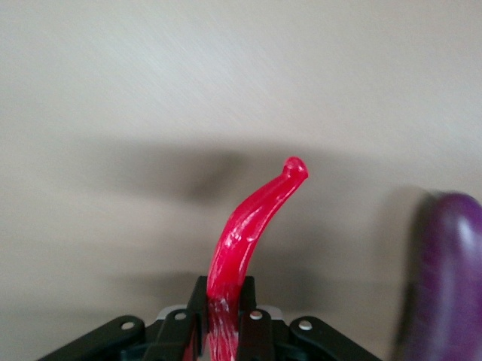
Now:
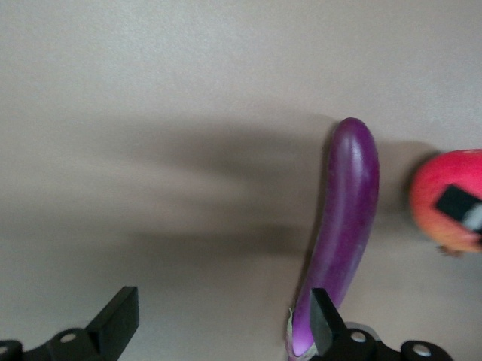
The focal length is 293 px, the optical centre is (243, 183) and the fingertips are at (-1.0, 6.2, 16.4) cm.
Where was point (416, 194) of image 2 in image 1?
out of view
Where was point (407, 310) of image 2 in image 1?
out of view
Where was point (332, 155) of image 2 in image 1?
[429, 242]
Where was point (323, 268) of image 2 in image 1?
out of view
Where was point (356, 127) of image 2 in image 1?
[467, 207]
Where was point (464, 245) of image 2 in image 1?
out of view
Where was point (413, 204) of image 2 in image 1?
out of view
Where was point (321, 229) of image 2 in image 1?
[414, 340]
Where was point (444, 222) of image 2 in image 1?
out of view
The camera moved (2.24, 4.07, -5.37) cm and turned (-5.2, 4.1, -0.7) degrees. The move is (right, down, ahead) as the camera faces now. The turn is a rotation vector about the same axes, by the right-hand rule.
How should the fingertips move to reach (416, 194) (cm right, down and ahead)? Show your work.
Match in image 1: out of view, so can't triangulate
Depth ≈ 23.7 cm
Right of the camera = (x - centre x) × depth / focal length = (416 - 243) × 23.7 / 293 = 14.0 cm
Down from the camera = (y - centre y) × depth / focal length = (194 - 183) × 23.7 / 293 = 0.9 cm
From the fingertips = (right, down, depth) - fingertips = (14.0, 0.9, 23.7) - (-1.0, 6.2, 16.4) = (15.0, -5.3, 7.3) cm
If I closed now, would that point be between the fingertips? no
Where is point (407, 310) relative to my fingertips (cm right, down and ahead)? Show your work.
Match in image 1: out of view, so can't triangulate
Depth ≈ 30.9 cm
Right of the camera ≈ 17.5 cm
Down from the camera ≈ 13.5 cm
From the fingertips = (right, down, depth) - fingertips = (17.5, 13.5, 30.9) - (-1.0, 6.2, 16.4) = (18.5, 7.3, 14.5) cm
If I closed now, would that point be between the fingertips? no
